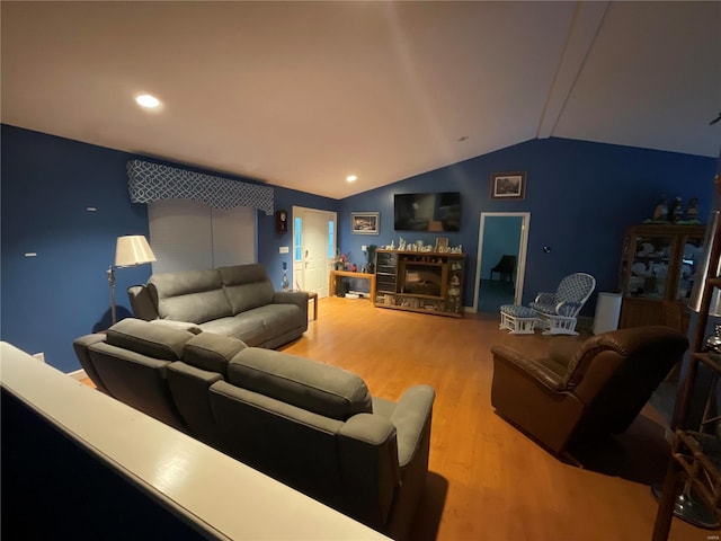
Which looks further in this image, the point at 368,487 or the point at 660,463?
the point at 660,463

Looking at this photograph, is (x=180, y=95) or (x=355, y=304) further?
(x=355, y=304)

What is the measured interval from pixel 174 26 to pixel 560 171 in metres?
5.25

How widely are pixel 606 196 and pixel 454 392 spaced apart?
4109 mm

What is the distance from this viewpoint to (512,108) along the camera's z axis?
11.4 feet

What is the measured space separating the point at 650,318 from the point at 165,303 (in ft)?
19.4

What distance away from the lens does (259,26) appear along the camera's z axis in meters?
1.78

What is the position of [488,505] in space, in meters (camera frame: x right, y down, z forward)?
(0.68, 1.24, 1.58)

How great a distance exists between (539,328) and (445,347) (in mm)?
1903

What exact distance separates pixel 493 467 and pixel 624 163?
4906 mm

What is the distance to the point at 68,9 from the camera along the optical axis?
1.49m

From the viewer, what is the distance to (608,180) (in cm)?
452

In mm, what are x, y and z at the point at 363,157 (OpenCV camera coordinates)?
(41, -1655, 4367)

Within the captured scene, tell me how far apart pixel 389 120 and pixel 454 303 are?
3.29 m

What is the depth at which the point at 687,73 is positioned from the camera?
2438 mm

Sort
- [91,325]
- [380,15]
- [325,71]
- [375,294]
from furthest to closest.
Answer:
1. [375,294]
2. [91,325]
3. [325,71]
4. [380,15]

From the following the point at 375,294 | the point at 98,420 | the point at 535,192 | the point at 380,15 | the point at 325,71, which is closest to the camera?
the point at 98,420

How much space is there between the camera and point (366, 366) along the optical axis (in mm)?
3154

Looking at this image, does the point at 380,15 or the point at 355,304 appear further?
the point at 355,304

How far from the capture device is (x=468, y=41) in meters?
2.14

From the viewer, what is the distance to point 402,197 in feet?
19.1

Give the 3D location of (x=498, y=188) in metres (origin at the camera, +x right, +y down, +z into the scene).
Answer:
(2.38, -1.41, 5.16)

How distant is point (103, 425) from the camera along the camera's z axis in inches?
29.8
